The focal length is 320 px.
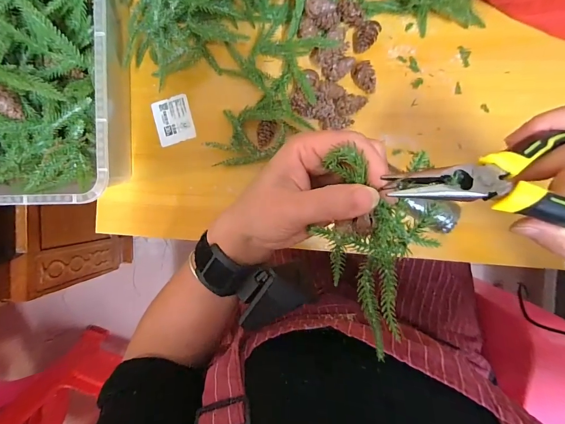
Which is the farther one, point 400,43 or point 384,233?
point 400,43

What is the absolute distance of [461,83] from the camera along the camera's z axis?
395mm

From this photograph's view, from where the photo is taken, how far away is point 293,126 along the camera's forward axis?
380 millimetres

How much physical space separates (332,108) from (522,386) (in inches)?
15.50

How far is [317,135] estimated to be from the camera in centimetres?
19.7

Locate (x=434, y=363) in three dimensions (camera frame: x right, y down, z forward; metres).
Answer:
(0.108, 0.110, 0.249)

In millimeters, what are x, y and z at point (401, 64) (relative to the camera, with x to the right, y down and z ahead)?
(135, -171, 394)

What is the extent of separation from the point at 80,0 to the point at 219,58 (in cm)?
15.6

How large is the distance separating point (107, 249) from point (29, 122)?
0.552m

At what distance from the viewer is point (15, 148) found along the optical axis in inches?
11.37

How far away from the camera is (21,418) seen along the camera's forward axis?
0.607 metres

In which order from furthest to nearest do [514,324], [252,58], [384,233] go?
[514,324] → [252,58] → [384,233]

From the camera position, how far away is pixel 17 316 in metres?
1.001

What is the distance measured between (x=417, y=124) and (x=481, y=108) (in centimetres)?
6.8

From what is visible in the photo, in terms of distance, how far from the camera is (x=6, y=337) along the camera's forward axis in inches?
39.11

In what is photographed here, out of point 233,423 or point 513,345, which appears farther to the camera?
point 513,345

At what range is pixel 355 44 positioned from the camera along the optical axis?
0.388m

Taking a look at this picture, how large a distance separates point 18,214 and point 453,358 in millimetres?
658

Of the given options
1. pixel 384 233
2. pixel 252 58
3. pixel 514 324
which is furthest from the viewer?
pixel 514 324

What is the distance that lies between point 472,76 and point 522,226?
0.258m

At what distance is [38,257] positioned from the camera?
562mm

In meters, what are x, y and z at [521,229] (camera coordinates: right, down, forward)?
(0.138, 0.010, 0.208)

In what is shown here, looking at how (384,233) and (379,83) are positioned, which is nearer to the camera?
(384,233)
